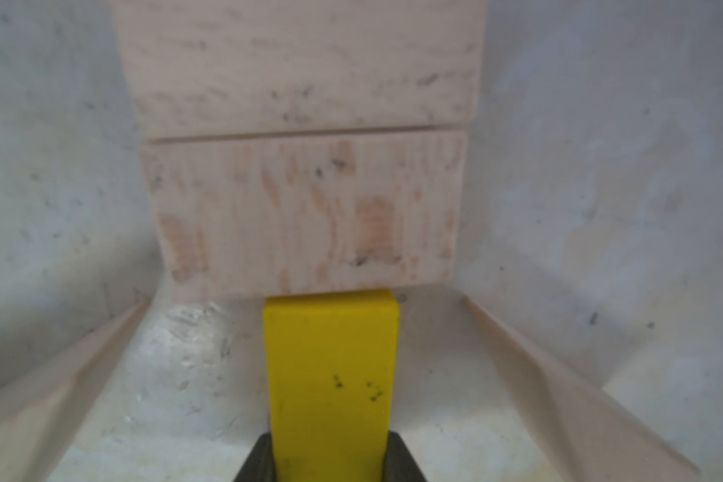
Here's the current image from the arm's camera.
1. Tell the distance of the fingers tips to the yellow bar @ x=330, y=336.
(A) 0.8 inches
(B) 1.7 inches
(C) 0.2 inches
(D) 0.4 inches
B
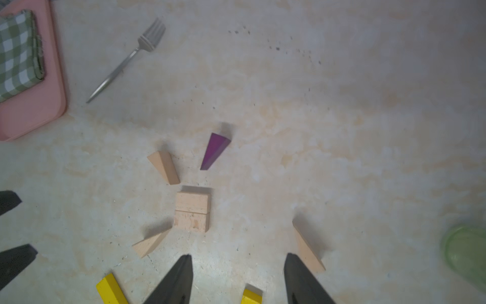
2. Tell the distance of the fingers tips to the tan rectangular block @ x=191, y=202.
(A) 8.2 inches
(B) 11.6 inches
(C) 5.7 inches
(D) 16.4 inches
A
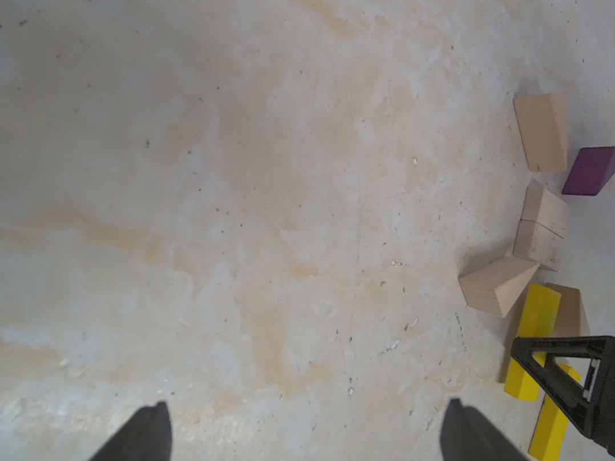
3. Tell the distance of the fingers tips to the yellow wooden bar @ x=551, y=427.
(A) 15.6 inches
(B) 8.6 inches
A
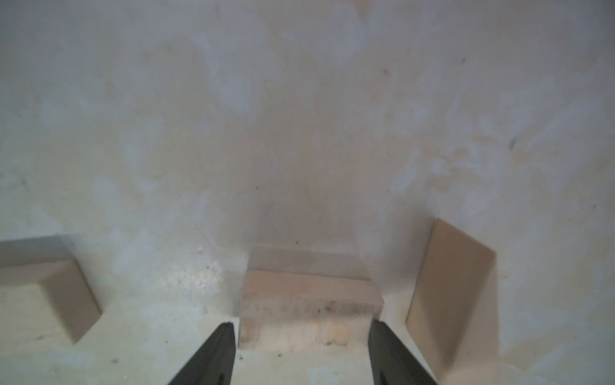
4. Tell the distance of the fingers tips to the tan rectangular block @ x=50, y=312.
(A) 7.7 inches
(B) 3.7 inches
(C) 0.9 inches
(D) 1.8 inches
B
